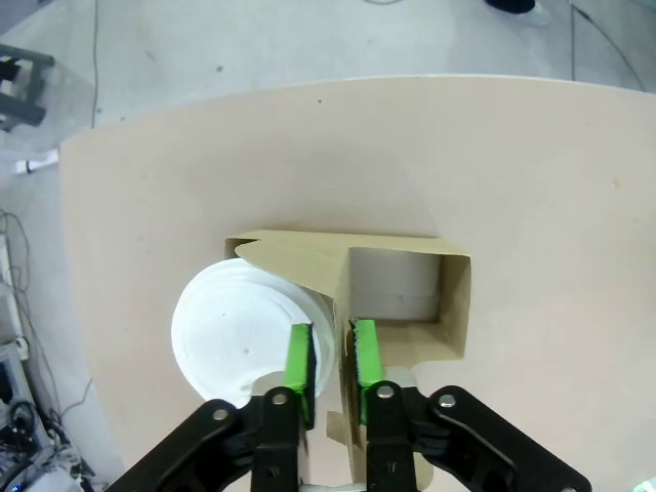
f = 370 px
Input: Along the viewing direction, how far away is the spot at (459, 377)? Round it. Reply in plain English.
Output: Around 0.36 m.
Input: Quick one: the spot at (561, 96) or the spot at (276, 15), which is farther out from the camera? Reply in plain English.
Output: It's the spot at (276, 15).
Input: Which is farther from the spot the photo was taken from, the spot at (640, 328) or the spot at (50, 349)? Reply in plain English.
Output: It would be the spot at (50, 349).
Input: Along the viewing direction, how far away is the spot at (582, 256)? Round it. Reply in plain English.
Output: Somewhere near 0.33 m.
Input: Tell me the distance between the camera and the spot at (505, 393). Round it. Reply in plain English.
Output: It's about 0.36 m away.
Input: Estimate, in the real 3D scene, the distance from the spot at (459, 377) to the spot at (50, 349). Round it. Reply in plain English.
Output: Roughly 1.77 m in a straight line.
